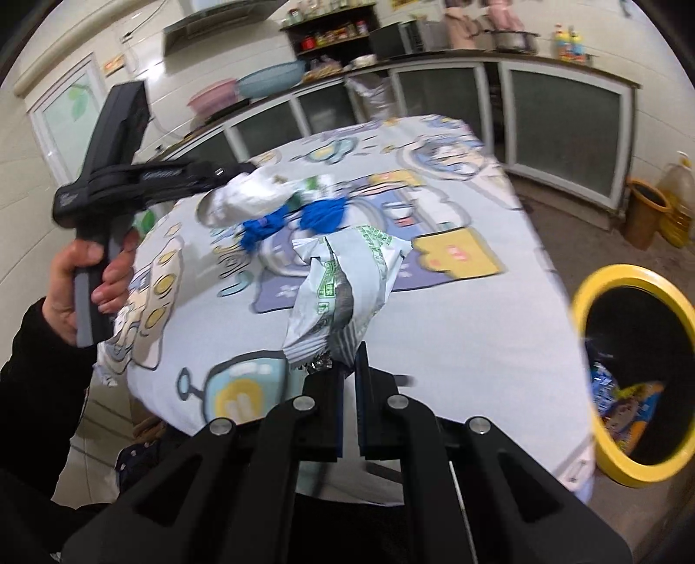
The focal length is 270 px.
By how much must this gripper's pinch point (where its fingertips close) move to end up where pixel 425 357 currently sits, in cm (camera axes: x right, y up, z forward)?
(5.2, -1.5, 4.4)

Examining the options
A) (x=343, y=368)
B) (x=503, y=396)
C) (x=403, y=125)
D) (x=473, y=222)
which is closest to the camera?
(x=343, y=368)

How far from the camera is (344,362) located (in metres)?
0.103

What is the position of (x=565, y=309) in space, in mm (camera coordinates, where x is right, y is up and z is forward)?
(186, -23, 171)

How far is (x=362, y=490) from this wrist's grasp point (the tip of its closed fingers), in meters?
0.096

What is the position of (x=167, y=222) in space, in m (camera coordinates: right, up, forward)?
(-0.478, 0.159, 0.583)

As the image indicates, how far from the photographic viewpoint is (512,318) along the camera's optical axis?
0.174 m

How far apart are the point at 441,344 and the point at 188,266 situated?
39.0 centimetres

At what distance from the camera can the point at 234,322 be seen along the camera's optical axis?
0.249 m

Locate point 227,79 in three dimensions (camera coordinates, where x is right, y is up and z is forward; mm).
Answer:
(-765, 1301, 1208)

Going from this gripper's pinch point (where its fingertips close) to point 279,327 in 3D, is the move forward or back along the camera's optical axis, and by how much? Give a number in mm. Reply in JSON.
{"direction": "forward", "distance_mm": 100}

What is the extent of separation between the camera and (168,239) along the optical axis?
1.646 feet

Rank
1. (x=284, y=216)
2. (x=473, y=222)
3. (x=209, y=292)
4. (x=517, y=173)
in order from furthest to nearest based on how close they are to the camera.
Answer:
(x=517, y=173)
(x=284, y=216)
(x=209, y=292)
(x=473, y=222)

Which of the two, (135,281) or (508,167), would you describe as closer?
(135,281)

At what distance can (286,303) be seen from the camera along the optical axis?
0.251 m

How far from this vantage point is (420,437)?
0.202ft

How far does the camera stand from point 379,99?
4.811 ft

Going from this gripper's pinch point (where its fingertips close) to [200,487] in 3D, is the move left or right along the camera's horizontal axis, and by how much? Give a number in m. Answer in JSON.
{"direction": "left", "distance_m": 0.035}

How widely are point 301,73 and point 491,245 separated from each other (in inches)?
77.05

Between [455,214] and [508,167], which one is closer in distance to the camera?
[455,214]

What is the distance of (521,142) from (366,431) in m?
1.398

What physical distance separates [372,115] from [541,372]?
6.388ft

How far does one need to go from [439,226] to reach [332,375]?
23.0cm

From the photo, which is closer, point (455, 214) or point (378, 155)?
point (455, 214)

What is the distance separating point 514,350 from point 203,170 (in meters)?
0.259

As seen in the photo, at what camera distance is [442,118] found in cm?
59.7

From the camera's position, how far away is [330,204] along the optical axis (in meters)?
0.351
